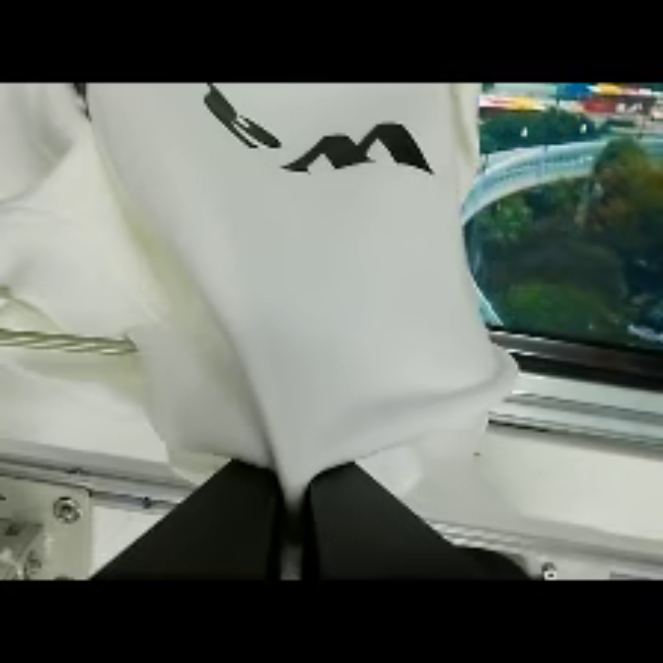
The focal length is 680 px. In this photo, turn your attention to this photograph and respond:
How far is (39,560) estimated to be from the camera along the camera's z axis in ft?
1.652

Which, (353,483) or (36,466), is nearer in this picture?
(353,483)

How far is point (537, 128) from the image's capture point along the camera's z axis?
39.0 centimetres

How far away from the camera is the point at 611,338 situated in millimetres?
432

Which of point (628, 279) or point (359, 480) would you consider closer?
point (359, 480)

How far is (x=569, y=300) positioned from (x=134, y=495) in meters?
0.330

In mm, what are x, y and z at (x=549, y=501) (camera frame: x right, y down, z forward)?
(183, 94, 476)

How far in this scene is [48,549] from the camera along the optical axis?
1.686 ft

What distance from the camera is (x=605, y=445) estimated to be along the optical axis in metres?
0.457

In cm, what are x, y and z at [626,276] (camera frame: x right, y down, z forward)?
(20.8, -5.6, 41.8)

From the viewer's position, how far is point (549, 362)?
0.439 metres

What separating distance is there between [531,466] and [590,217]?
0.556 ft

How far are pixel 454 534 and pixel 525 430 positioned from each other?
0.306ft

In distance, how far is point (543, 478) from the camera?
18.49 inches

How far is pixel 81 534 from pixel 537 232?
385mm

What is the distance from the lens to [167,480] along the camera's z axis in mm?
497

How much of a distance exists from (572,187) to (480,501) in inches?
8.59

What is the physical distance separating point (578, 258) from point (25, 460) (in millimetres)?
405

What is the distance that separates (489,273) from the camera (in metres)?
0.423

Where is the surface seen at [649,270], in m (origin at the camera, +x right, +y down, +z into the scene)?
(0.221, -0.059, 0.415)
